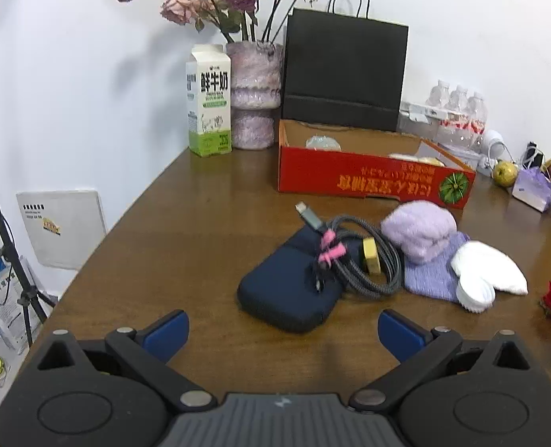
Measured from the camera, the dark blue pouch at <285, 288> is 0.217 m away.
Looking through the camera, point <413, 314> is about 0.230 m away.
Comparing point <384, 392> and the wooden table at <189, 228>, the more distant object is the wooden table at <189, 228>.
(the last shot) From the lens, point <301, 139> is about 0.616 m away.
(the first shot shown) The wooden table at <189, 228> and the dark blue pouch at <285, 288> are 0.169 m apart.
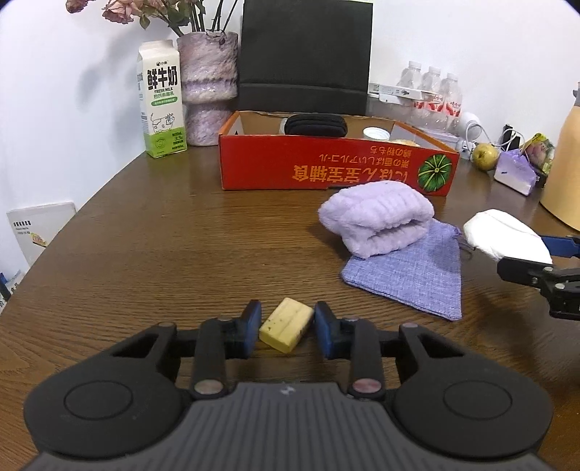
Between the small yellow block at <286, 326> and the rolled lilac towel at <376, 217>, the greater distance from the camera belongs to the rolled lilac towel.
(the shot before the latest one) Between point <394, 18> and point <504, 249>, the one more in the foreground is point <504, 249>.
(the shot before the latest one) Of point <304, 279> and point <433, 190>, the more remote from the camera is point <433, 190>.
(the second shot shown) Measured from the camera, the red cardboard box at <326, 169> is 0.320 m away.
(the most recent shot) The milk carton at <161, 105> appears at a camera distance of 0.410 m.
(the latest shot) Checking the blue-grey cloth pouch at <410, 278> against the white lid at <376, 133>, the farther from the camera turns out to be the white lid.
